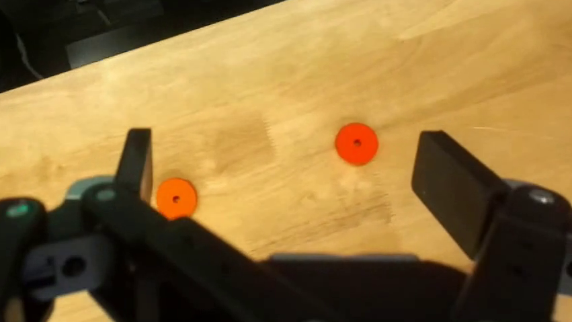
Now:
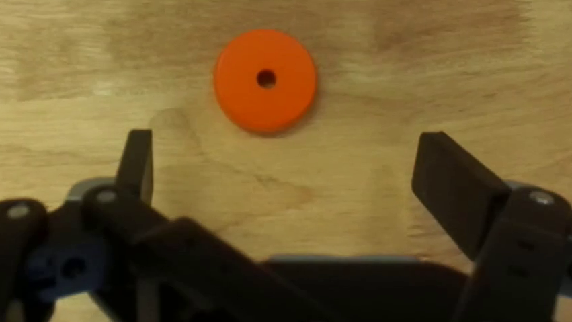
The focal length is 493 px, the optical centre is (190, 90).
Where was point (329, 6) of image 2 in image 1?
[198, 160]
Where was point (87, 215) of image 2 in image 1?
on the gripper
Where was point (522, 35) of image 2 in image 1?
[275, 153]
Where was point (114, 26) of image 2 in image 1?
hidden
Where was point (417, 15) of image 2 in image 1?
[233, 155]
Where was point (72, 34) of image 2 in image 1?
hidden
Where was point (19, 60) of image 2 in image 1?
hidden
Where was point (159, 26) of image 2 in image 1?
hidden
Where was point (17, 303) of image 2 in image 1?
on the gripper
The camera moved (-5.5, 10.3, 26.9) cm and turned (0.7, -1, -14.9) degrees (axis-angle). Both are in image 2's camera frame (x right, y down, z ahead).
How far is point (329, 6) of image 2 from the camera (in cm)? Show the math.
Same point in image 1: (198, 160)
Lens distortion: small
With the camera's turn undone = (198, 160) rotated by (-0.7, 1, 14.9) degrees = (187, 167)
Parallax in y = 167 - 6 = 161 px
Pixels from centre = 167 - 90 = 77 px
Depth = (focal length * move down - pixels from centre * move ahead) / parallax = (493 * 10.3 - 77 * 26.9) / 161 = (5077.9 - 2071.3) / 161 = 3006.6 / 161 = 18.7 cm
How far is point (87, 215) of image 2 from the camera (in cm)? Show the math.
Same point in image 1: it moves with the camera, so can't triangulate
Estimated depth ~ 10.9 cm
